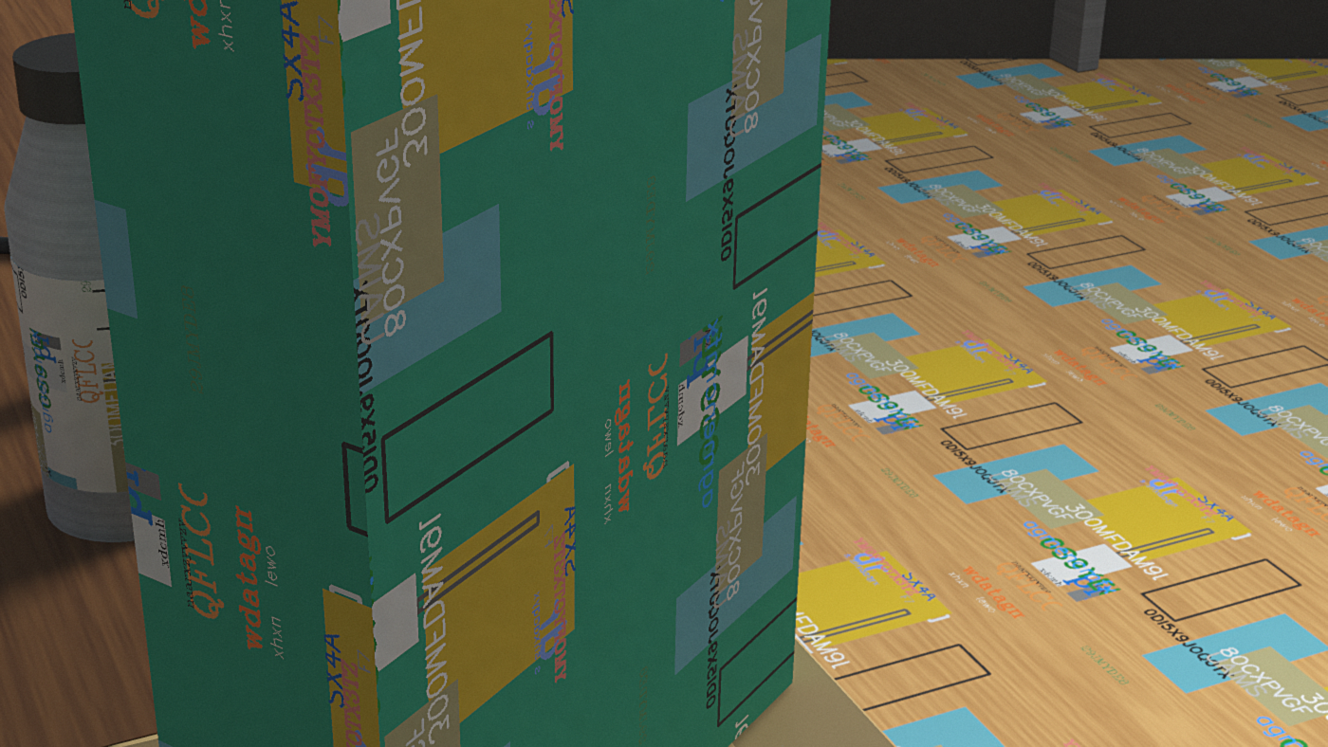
Does pixel (1085, 337) fall at a range of less than 4.9 m from the camera?
yes
Distance of pixel (323, 572) from the lens? A rough figure will do.
Pixel (323, 572) is at a depth of 0.33 m.
Using depth, how far is pixel (586, 342) from pixel (644, 462)? A rough figure will do.
The distance of pixel (586, 342) from pixel (644, 462) is about 0.04 m.
